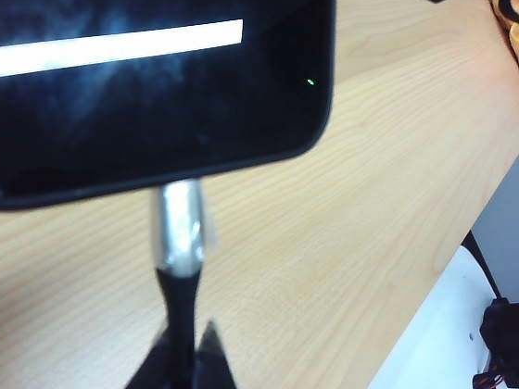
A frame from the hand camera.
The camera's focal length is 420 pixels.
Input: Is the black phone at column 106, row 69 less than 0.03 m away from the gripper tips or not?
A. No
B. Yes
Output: A
